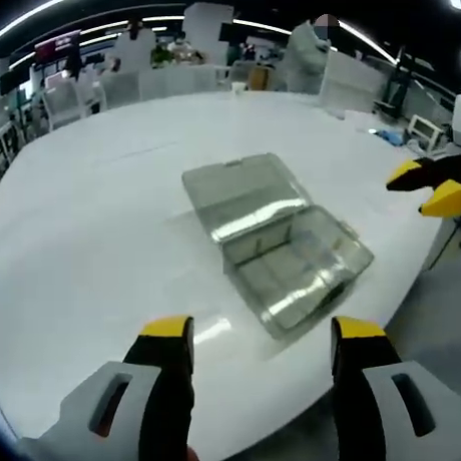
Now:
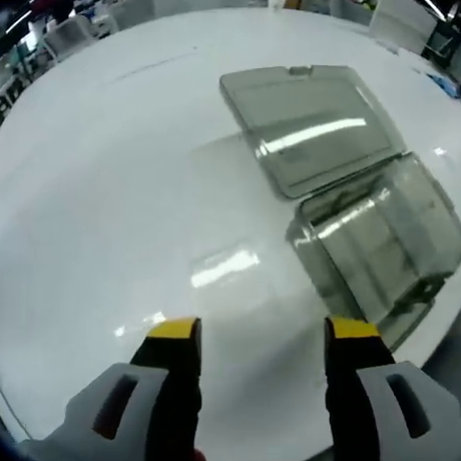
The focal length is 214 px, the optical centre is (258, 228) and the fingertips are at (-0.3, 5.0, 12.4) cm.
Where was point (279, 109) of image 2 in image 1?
[218, 193]
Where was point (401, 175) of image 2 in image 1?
[309, 223]
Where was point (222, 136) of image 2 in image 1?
[182, 212]
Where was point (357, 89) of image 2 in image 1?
[278, 169]
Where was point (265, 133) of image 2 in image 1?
[209, 211]
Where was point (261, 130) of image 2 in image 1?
[206, 209]
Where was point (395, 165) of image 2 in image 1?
[303, 217]
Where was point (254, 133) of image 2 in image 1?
[201, 212]
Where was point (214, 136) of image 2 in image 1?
[177, 212]
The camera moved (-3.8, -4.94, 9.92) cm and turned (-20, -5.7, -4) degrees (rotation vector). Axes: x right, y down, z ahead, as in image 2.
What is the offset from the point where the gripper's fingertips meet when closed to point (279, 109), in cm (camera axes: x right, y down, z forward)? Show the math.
In image 1: (218, 193)
Lens distortion: too large to triangulate
Depth ≈ 15.6 cm
Right of the camera ≈ 1.7 cm
Down from the camera ≈ -9.7 cm
From the fingertips = (right, down, depth) − fingertips = (1.7, -9.7, 15.6) − (-0.3, 5.0, 12.4) = (2.0, -14.7, 3.2) cm
Between the fingers? no
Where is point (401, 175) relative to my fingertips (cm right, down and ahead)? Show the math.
In image 1: (309, 223)
Lens distortion: too large to triangulate
Depth ≈ 19.2 cm
Right of the camera ≈ 15.8 cm
Down from the camera ≈ -5.8 cm
From the fingertips = (right, down, depth) − fingertips = (15.8, -5.8, 19.2) − (-0.3, 5.0, 12.4) = (16.1, -10.8, 6.8) cm
Between the fingers? no
